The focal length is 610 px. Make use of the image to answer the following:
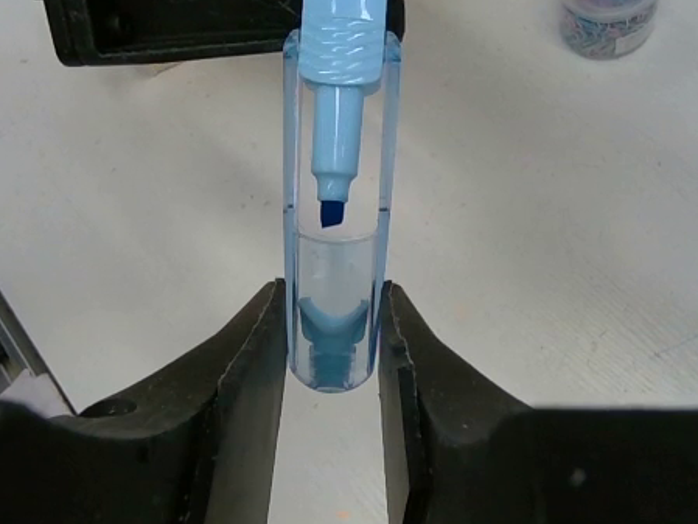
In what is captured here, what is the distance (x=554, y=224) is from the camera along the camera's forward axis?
0.370 meters

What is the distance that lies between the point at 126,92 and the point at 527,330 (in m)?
0.372

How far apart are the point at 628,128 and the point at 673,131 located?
0.026 metres

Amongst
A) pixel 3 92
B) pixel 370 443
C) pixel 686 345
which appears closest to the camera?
pixel 686 345

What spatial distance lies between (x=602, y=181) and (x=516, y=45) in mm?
112

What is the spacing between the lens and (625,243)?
0.355m

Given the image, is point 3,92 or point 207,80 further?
point 3,92

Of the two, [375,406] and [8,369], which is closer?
[375,406]

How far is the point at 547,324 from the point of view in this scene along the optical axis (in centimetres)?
35.8

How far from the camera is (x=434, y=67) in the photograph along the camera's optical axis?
0.420 metres

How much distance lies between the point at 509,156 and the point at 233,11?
27.1 centimetres

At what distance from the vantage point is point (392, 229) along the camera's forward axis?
40.2cm

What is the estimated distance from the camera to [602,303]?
1.153 ft

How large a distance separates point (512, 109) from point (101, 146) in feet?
1.075

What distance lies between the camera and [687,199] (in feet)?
1.145

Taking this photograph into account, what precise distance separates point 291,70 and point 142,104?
0.403m

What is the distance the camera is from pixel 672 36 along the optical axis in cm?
37.3

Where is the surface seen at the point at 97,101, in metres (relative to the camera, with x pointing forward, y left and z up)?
(0.512, 0.214, 0.136)

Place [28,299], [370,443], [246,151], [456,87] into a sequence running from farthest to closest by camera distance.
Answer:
[28,299]
[246,151]
[456,87]
[370,443]

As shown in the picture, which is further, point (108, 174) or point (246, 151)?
point (108, 174)

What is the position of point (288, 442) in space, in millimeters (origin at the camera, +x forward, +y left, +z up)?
(391, 38, -113)

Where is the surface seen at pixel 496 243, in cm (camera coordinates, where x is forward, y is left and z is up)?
(37.9, -9.2, 1.2)

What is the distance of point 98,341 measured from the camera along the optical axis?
0.454 metres
